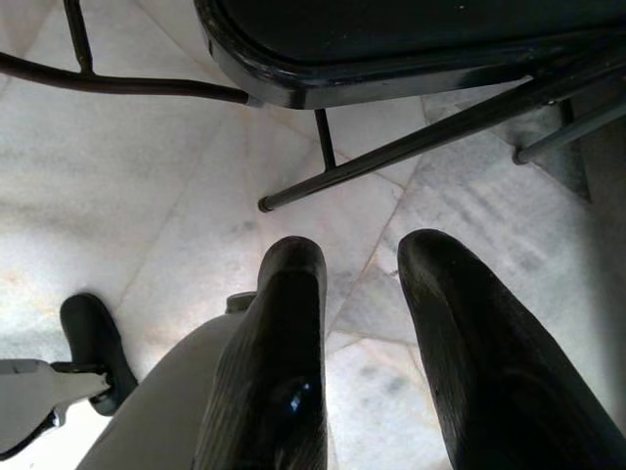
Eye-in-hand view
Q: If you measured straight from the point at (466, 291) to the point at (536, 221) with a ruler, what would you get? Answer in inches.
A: 28.8 inches
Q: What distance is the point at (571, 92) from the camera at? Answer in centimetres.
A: 25.7 centimetres
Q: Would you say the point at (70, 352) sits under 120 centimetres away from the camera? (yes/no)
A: yes
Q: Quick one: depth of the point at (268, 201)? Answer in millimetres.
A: 620 millimetres
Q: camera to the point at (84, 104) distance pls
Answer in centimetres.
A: 62.2 centimetres
